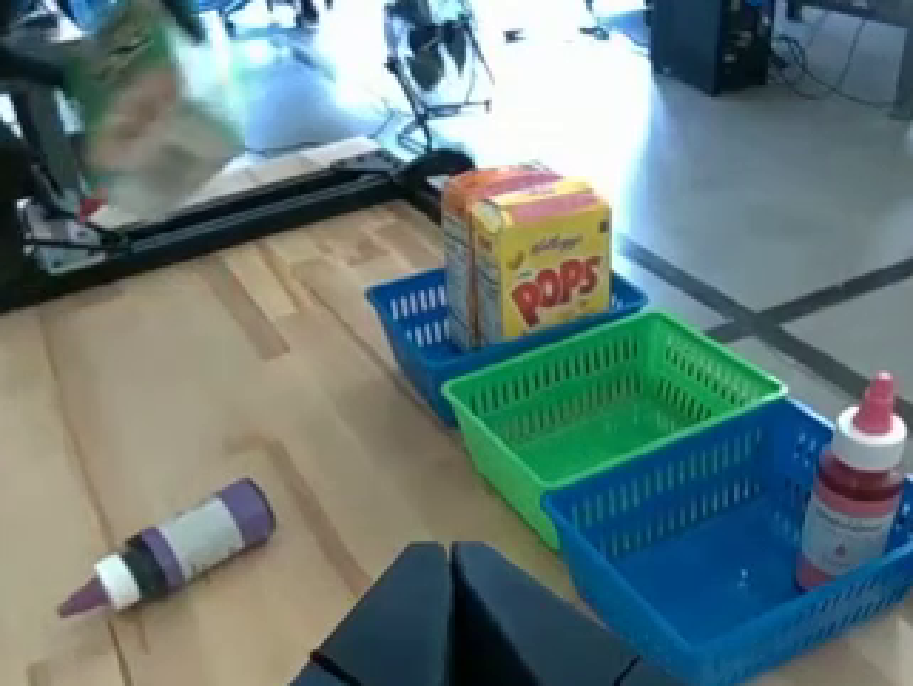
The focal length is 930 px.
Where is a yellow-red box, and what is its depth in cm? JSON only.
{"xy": [530, 257], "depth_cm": 53.2}
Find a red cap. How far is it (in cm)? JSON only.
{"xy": [877, 405], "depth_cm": 37.6}
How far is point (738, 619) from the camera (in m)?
0.435
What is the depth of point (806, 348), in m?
2.048
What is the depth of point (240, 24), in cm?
459.9
